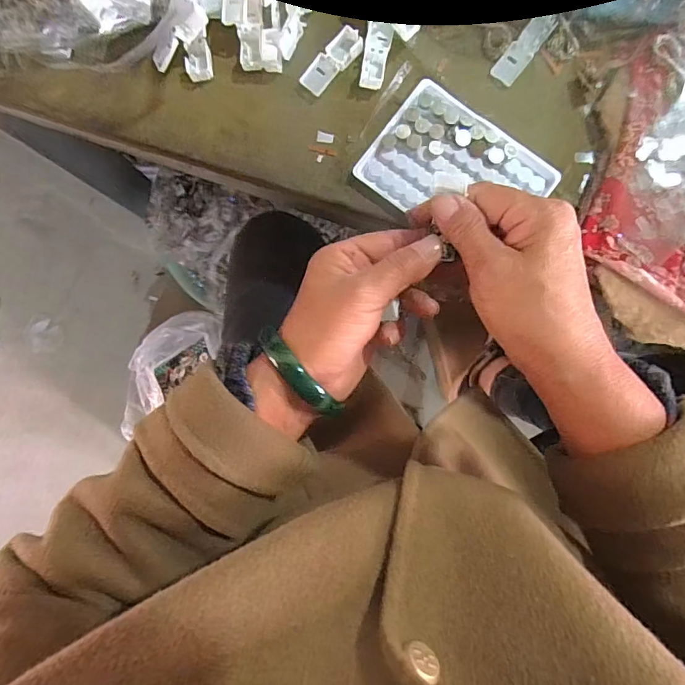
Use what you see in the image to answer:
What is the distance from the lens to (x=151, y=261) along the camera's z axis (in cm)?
105.5

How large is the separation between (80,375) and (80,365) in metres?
0.03

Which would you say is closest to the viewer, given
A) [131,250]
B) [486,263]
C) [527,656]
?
[527,656]

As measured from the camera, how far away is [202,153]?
1.146 feet

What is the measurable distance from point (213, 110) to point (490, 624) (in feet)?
1.25

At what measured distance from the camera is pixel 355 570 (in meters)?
0.20

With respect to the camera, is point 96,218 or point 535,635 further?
point 96,218

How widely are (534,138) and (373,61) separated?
0.14 metres

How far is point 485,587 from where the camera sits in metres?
0.19

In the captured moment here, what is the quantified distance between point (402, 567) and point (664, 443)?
138 millimetres

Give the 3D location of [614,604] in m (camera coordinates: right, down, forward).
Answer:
(0.108, 0.104, 0.175)

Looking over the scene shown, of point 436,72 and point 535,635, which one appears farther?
point 436,72

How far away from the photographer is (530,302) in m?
0.22

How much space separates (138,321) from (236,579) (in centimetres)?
102.0

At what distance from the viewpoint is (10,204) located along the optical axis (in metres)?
1.05

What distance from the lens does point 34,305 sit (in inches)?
41.32

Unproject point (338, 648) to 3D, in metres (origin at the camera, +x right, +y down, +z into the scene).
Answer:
(-0.002, 0.125, 0.180)

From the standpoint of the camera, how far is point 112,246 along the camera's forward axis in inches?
41.36

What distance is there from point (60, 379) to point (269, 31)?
3.344 ft

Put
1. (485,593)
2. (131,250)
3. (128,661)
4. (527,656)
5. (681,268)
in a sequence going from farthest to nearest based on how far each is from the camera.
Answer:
(131,250)
(681,268)
(485,593)
(527,656)
(128,661)

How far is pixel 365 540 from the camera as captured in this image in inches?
8.21

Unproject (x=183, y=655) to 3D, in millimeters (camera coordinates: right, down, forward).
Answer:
(-56, 110, 155)

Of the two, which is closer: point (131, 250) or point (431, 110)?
point (431, 110)
